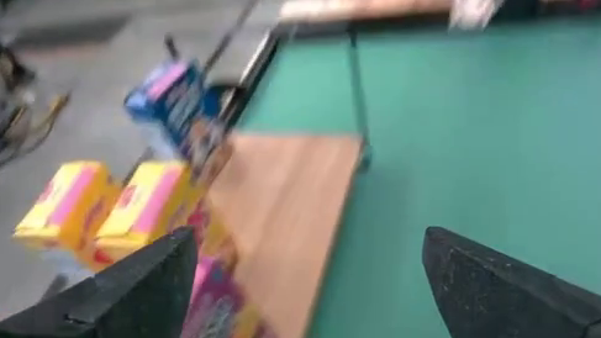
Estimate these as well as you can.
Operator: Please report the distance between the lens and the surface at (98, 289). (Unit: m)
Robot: 0.068 m
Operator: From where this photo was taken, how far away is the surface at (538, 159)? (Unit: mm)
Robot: 419 mm
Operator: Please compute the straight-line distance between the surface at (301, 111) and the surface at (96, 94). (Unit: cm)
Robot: 245.0 cm
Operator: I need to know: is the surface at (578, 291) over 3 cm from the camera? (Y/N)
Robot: Y
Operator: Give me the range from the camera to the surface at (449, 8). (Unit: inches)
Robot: 24.9 in
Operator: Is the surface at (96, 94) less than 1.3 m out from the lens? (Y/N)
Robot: N
